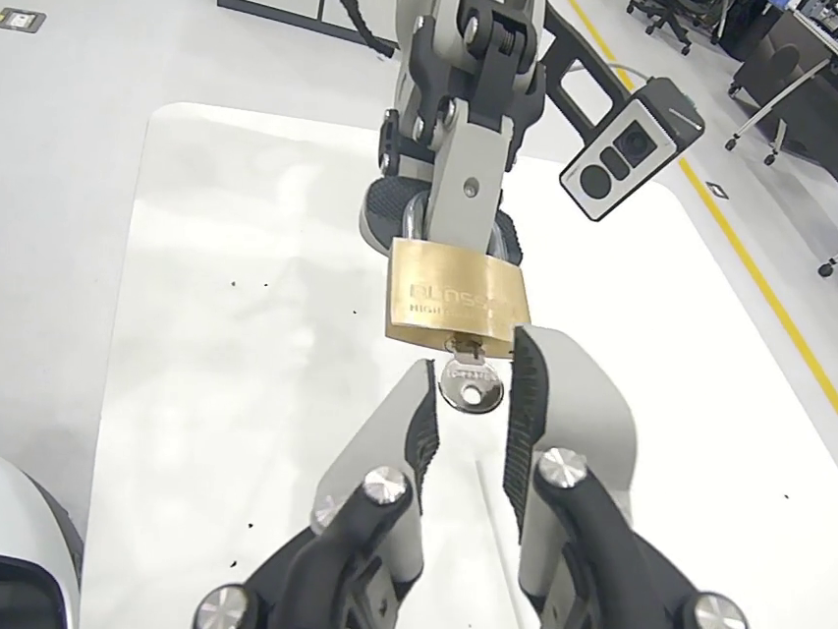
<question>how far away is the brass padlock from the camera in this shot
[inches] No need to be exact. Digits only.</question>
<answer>6</answer>
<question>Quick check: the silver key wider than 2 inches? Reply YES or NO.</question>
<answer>NO.</answer>
